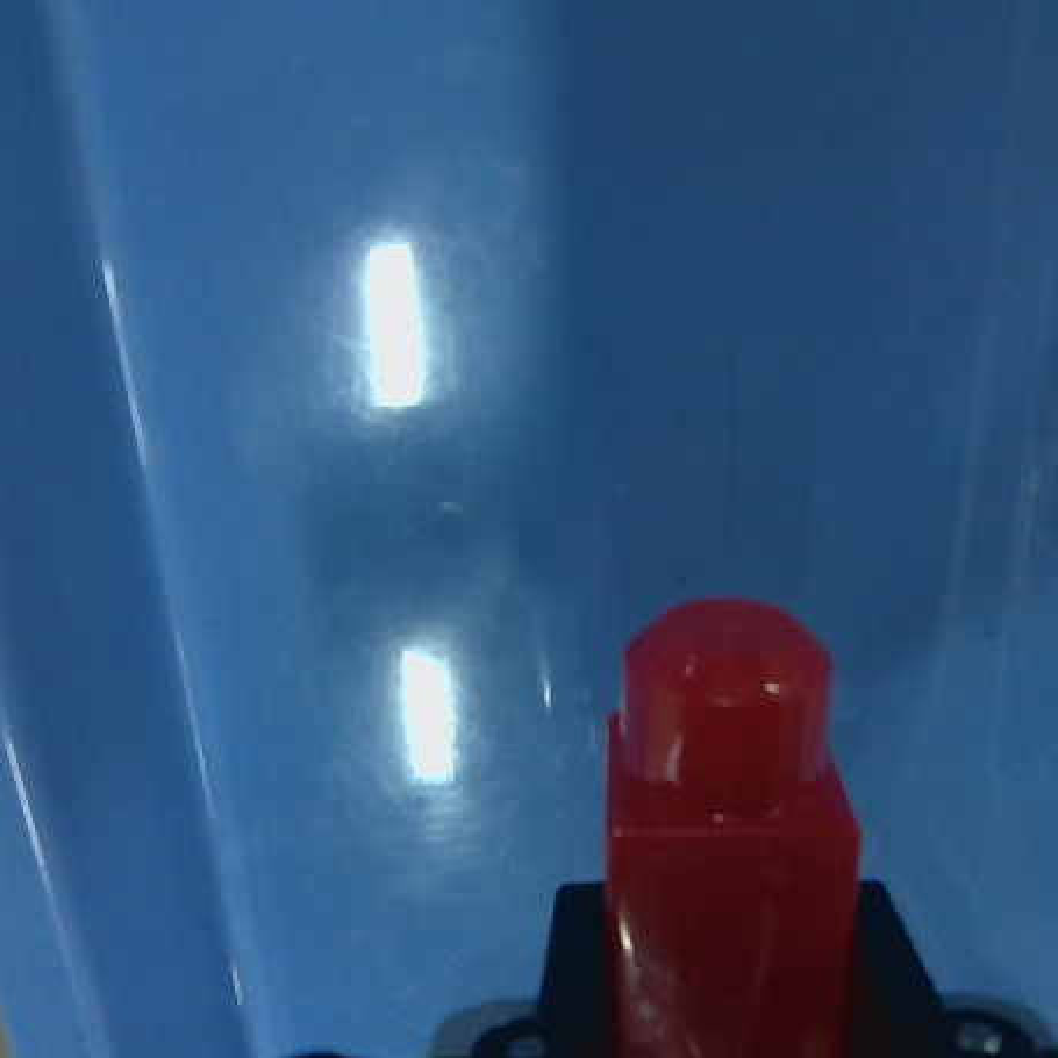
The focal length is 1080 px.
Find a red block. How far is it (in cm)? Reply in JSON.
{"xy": [731, 896], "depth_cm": 12.9}
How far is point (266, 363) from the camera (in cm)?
15.1
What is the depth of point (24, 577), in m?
0.14
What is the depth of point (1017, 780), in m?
0.19
